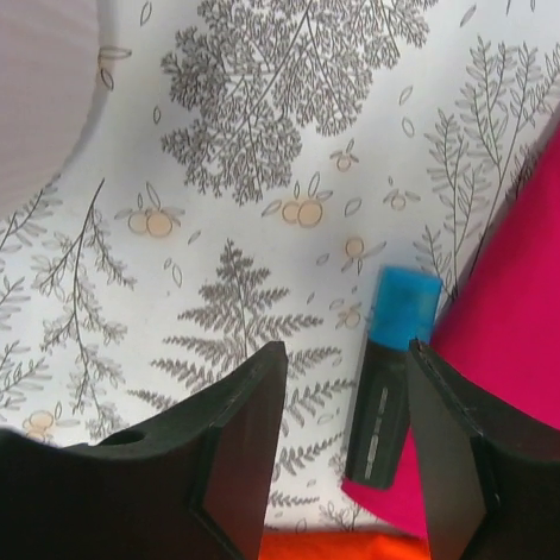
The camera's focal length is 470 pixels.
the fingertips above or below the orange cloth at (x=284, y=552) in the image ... above
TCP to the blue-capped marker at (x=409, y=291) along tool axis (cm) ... 4.4
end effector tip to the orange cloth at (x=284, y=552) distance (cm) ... 15.0
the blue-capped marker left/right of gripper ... right
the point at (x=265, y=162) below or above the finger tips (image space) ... above
